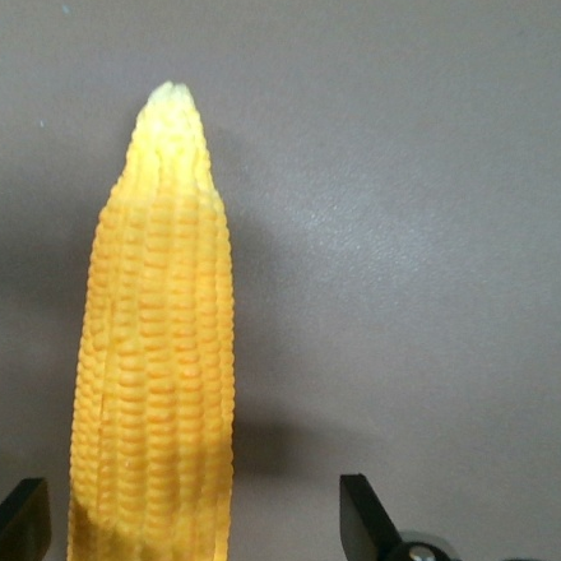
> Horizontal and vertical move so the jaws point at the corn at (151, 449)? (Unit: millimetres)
left by 9 millimeters, then up by 27 millimeters
